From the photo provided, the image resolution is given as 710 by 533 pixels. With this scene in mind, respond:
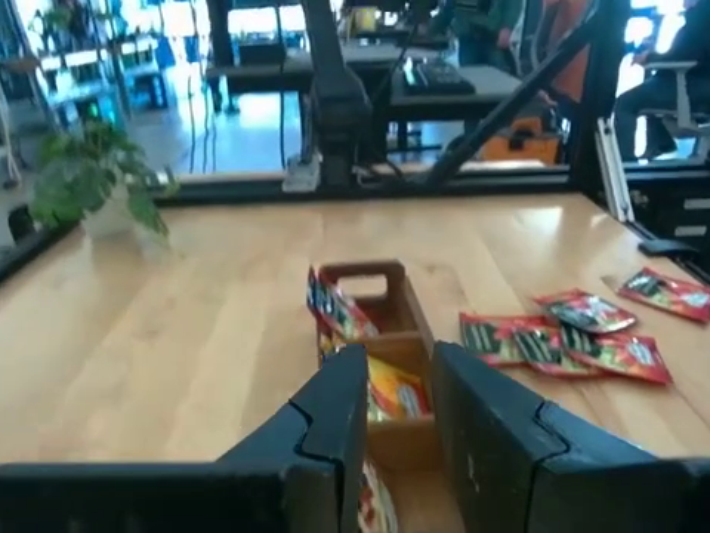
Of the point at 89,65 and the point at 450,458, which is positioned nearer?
the point at 450,458

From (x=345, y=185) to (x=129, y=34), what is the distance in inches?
171.35

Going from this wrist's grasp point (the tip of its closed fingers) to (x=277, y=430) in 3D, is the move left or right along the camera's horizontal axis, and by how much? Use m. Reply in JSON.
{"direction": "left", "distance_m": 0.020}

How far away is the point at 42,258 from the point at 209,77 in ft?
2.418

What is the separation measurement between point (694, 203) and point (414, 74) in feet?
2.354

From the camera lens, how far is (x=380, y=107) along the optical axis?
44.16 inches

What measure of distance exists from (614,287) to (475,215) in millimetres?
217

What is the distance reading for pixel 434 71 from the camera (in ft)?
3.962

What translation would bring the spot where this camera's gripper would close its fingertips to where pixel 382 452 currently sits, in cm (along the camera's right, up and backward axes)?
(0.6, -8.2, -15.4)

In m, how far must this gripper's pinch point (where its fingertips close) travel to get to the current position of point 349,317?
0.245

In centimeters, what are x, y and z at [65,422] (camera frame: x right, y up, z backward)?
(-20.1, -10.8, -32.7)

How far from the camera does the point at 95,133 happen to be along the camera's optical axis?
59.7cm

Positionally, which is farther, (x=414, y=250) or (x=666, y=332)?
(x=414, y=250)

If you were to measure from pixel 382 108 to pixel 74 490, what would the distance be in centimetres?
115.5

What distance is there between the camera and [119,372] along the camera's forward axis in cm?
37.5

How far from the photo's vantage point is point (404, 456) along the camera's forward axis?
269 mm

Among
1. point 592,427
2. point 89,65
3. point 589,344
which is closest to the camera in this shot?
point 592,427

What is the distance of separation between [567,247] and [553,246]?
1.4cm

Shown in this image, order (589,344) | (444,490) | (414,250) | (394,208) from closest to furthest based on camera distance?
(444,490) → (589,344) → (414,250) → (394,208)

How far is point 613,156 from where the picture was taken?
2.092ft

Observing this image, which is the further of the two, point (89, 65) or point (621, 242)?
point (89, 65)

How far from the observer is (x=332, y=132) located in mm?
682

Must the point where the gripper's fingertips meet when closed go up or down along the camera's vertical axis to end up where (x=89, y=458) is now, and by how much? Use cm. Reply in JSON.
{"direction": "down", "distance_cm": 10.1}

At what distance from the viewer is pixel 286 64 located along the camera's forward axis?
1105 mm

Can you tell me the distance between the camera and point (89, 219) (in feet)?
1.887

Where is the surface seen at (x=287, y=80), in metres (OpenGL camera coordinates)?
(-0.153, 0.422, -1.090)

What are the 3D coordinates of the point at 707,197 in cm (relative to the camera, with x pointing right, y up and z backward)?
(51.3, 10.0, -69.7)
